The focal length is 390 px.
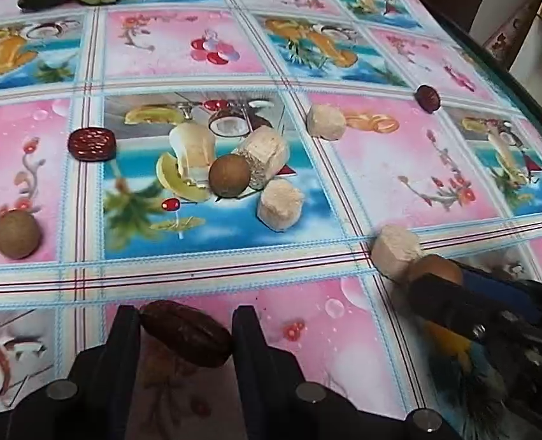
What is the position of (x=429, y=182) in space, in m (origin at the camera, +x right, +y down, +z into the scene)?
(0.113, -0.026, 0.260)

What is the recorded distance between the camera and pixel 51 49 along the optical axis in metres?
0.262

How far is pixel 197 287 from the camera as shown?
0.171 metres

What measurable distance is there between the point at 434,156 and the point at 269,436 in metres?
0.263

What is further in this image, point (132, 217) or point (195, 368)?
point (132, 217)

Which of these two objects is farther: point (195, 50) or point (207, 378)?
point (195, 50)

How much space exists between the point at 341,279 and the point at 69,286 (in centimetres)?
12.9

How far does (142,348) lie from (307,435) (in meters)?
0.097

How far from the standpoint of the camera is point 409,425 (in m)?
0.070

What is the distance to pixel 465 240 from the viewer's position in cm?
23.5

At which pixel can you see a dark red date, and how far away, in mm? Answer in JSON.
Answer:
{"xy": [185, 332], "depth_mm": 112}

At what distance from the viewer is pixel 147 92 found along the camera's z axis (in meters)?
0.246

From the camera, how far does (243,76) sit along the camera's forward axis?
28.2 centimetres

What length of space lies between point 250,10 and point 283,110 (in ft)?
0.595

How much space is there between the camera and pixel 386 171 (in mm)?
253

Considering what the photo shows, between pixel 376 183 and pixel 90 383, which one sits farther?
pixel 376 183

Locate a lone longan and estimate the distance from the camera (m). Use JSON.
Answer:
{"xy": [18, 234], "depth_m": 0.146}

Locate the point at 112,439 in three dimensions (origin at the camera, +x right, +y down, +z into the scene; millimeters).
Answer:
(-29, 44, 63)

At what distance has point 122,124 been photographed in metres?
0.222
